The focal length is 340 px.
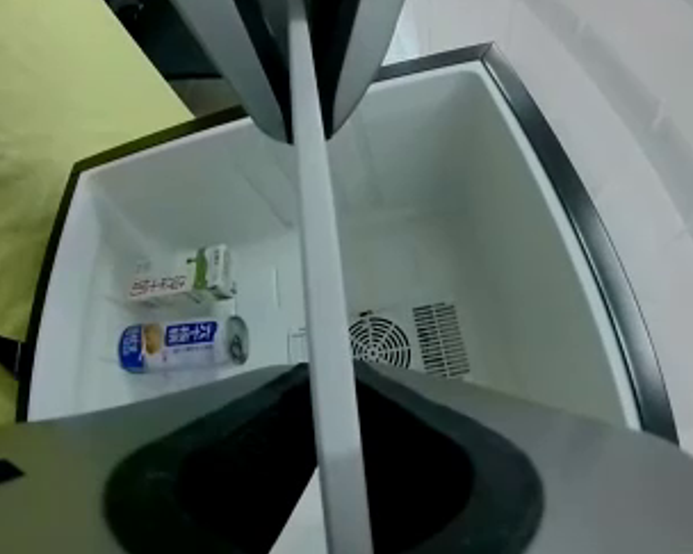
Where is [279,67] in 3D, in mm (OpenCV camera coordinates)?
(-25, -75, 108)

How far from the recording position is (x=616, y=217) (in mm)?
2640

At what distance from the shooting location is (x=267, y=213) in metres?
0.406

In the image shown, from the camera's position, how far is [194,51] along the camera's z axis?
685 millimetres

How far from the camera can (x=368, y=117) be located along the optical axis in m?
0.281

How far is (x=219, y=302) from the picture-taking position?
14.52 inches

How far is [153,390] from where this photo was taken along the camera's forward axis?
363 mm

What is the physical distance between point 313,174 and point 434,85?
0.215m

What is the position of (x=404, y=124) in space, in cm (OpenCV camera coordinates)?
(5.5, -13.9, 29.3)

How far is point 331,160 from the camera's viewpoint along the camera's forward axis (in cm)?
33.5

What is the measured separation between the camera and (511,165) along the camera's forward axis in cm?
23.3

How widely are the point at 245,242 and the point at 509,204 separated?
335 millimetres

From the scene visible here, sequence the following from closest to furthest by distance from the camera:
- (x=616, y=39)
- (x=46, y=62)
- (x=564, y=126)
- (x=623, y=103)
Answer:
(x=46, y=62), (x=616, y=39), (x=623, y=103), (x=564, y=126)

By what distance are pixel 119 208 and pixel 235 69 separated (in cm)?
31.4

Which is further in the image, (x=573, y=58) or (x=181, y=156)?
(x=573, y=58)

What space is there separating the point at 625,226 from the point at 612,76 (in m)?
1.367

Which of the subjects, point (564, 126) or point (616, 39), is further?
point (564, 126)
